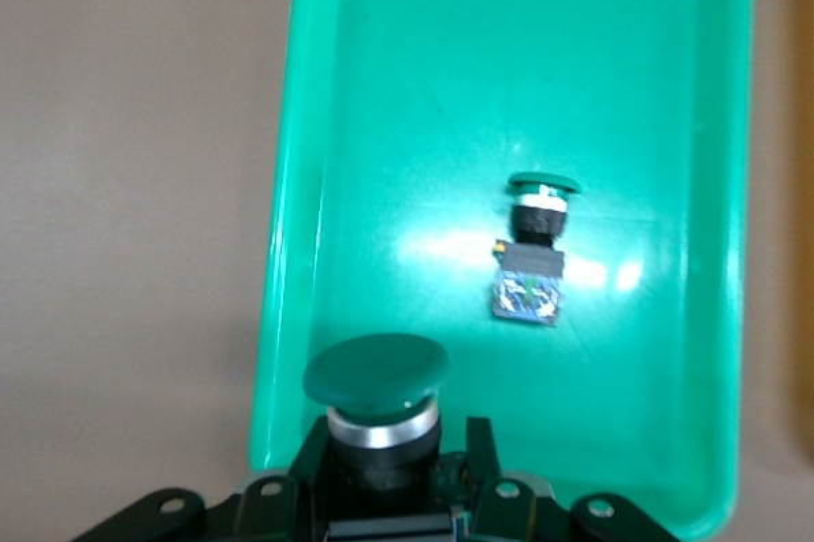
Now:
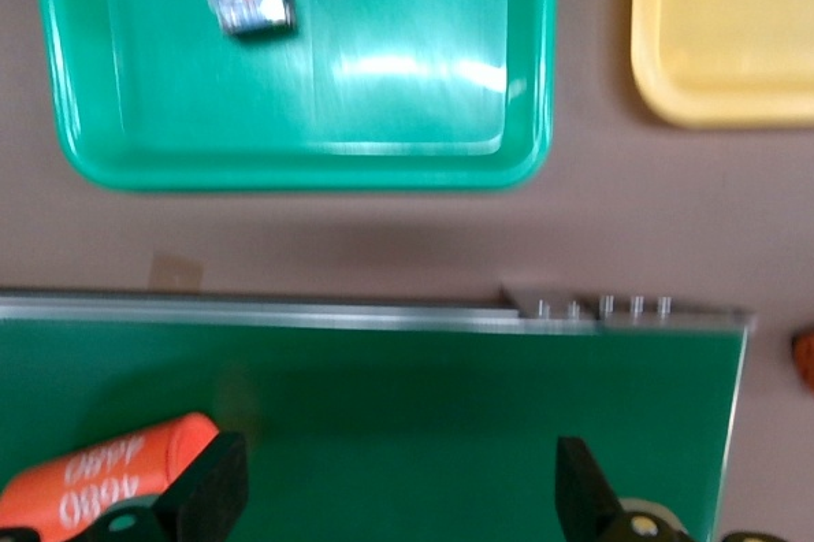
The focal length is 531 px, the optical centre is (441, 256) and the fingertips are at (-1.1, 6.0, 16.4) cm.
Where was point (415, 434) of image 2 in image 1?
out of view
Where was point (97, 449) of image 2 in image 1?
out of view
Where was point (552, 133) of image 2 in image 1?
[735, 502]
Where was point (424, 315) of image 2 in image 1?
out of view
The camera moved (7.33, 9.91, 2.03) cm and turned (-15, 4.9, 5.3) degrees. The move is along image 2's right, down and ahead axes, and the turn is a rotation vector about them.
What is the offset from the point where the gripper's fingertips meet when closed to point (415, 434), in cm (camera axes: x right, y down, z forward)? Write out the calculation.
Match in image 1: out of view, so can't triangulate
Depth ≈ 25.4 cm
Right of the camera = (x − centre x) × depth ÷ focal length = (415 − 441) × 25.4 ÷ 531 = -1.2 cm
Down from the camera = (y − centre y) × depth ÷ focal length = (434 − 256) × 25.4 ÷ 531 = 8.5 cm
From the fingertips = (right, down, depth) − fingertips = (-1.2, 8.5, 25.4) − (-1.1, 6.0, 16.4) = (-0.1, 2.5, 9.0) cm
Would the fingertips close on that exact spot? no
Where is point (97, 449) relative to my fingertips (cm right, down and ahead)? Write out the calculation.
Match in image 1: out of view, so can't triangulate
Depth ≈ 22.5 cm
Right of the camera ≈ -14.7 cm
Down from the camera ≈ 8.3 cm
From the fingertips = (right, down, depth) − fingertips = (-14.7, 8.3, 22.5) − (-1.1, 6.0, 16.4) = (-13.6, 2.3, 6.1) cm
Would the fingertips close on that exact spot? no
